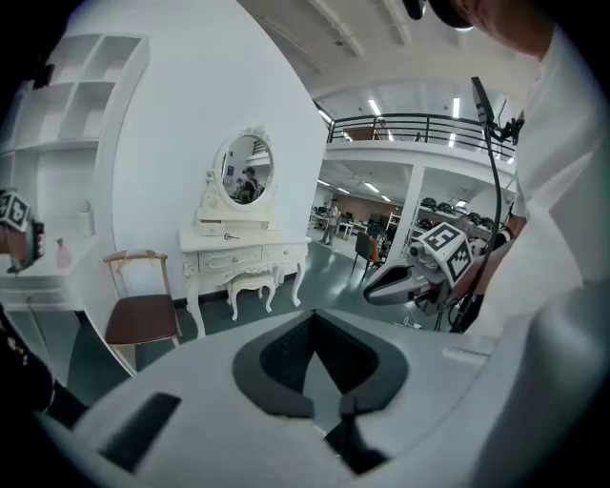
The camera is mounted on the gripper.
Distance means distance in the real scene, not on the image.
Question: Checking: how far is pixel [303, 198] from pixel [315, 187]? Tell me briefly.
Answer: Around 33 cm, point to point.

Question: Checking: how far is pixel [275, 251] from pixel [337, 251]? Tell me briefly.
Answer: Around 302 cm, point to point.

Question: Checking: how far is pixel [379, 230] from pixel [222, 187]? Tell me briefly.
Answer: Around 422 cm, point to point.

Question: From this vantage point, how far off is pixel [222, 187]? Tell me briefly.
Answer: Estimated at 104 cm.

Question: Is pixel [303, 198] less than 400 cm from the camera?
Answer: yes

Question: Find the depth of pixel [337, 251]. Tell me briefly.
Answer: 394 cm from the camera.

